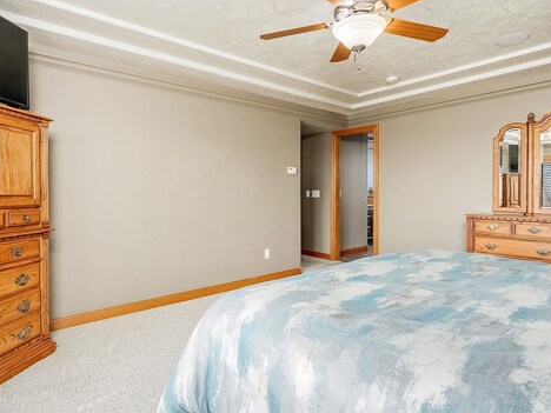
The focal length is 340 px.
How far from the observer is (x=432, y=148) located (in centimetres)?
461

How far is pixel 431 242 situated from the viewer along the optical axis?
463 cm

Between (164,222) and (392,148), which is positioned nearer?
(164,222)

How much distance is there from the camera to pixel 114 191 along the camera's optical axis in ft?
10.5

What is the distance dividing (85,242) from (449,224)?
420 cm

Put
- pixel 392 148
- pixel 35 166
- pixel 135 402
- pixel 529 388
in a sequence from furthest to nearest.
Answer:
pixel 392 148, pixel 35 166, pixel 135 402, pixel 529 388

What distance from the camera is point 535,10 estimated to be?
252 cm

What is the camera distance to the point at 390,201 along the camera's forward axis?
5064mm

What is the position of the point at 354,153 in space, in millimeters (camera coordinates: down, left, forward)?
(-1006, -1482, 6414)

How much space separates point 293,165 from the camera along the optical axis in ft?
15.9

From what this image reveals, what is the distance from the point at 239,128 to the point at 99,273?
2.26 meters

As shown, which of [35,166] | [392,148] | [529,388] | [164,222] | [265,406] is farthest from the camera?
[392,148]

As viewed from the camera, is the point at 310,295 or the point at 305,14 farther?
the point at 305,14

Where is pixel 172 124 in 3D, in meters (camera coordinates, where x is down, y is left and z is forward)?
(-0.89, 1.11, 3.59)

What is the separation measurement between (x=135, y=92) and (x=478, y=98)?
3929 mm

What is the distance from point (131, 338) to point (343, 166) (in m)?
4.54

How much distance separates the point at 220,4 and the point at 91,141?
1.70 meters

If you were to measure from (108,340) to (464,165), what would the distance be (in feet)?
14.2

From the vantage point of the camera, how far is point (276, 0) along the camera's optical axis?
2343 mm

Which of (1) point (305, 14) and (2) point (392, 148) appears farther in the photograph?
(2) point (392, 148)

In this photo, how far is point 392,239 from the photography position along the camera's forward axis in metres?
5.04

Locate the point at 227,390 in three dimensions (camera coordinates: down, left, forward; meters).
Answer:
(0.71, 0.19, 1.34)

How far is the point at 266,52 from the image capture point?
128 inches
